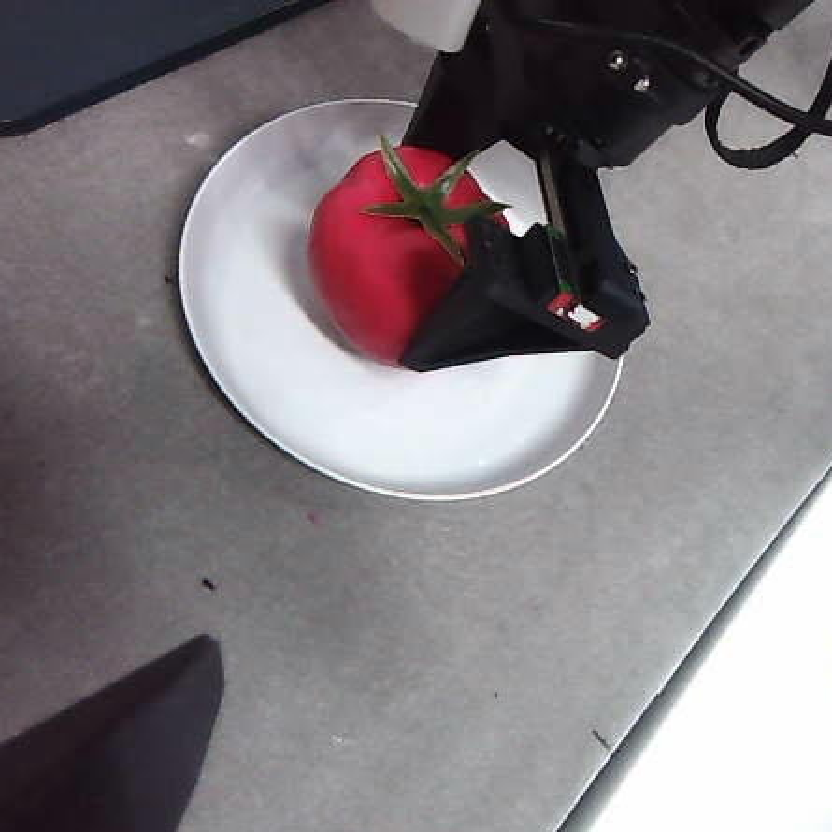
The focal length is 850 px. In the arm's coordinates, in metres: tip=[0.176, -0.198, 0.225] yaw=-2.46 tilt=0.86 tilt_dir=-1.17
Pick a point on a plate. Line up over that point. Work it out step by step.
Plate: pixel (301, 374)
Where the gripper would land: (367, 780)
Gap right in the image ≈ -0.040 m
Gap up in the image ≈ 0.149 m
Image right, in the arm's axes = (cos(yaw), sin(yaw)) = (cos(-2.46), sin(-2.46)) = (-0.777, -0.630)
Image up, in the arm's axes = (-sin(yaw), cos(yaw)) = (0.630, -0.777)
Move = gap right * image right + gap up * image up = -0.040 * (-0.777, -0.630) + 0.149 * (0.630, -0.777) = (0.125, -0.091) m
New position = tip + move = (0.176, -0.198) + (0.125, -0.091) = (0.301, -0.289) m
Length of the move = sqrt(0.125^2 + (-0.091)^2) = 0.155 m
Lined up before moving (within 0.02 m)? 0.155 >= 0.02, so no
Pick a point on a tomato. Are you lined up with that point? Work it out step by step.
Tomato: pixel (363, 253)
Where the gripper would land: (367, 780)
Gap right in the image ≈ -0.024 m
Gap up in the image ≈ 0.172 m
Image right, in the arm's axes = (cos(yaw), sin(yaw)) = (cos(-2.46), sin(-2.46)) = (-0.777, -0.630)
Image up, in the arm's axes = (-sin(yaw), cos(yaw)) = (0.630, -0.777)
Move = gap right * image right + gap up * image up = -0.024 * (-0.777, -0.630) + 0.172 * (0.630, -0.777) = (0.127, -0.119) m
New position = tip + move = (0.176, -0.198) + (0.127, -0.119) = (0.303, -0.317) m
Length of the move = sqrt(0.127^2 + (-0.119)^2) = 0.174 m
Lined up (within 0.02 m)? 0.174 >= 0.02, so no
